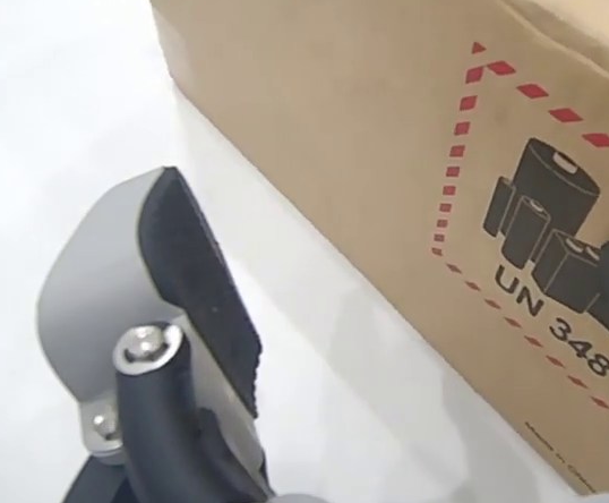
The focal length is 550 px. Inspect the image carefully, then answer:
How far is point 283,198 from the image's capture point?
26.9cm

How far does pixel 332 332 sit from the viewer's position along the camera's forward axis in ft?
0.76

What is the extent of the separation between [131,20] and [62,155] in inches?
4.20

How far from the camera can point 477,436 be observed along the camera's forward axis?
0.21 metres

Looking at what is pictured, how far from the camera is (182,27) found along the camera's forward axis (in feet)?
0.81

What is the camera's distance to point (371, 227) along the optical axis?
20.5 centimetres

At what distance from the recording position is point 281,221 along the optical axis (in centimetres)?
26.2

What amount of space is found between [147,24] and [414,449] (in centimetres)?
28.4

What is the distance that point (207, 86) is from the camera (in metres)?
0.27

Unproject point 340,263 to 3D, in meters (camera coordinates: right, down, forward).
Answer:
(0.016, 0.005, 0.247)

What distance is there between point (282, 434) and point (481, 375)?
0.252ft

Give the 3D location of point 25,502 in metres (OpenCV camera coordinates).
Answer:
(-0.090, 0.082, 0.212)

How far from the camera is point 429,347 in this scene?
22.4cm

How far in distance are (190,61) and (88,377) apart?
20.5 centimetres

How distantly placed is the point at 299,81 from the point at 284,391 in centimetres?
11.7

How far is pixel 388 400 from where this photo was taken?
216 millimetres

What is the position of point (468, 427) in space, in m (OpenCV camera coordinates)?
(0.062, 0.069, 0.208)
